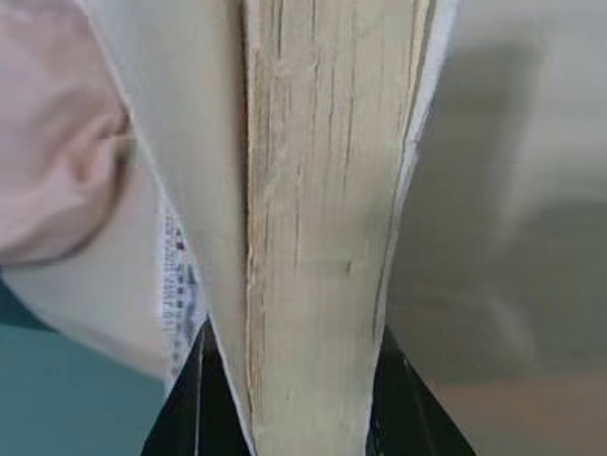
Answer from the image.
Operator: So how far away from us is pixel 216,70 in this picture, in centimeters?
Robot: 7.3
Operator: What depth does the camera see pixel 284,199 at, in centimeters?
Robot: 7.0
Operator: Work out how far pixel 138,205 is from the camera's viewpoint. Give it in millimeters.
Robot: 331
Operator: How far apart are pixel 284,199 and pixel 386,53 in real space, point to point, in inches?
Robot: 0.8
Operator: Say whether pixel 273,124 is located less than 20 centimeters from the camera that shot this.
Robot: Yep
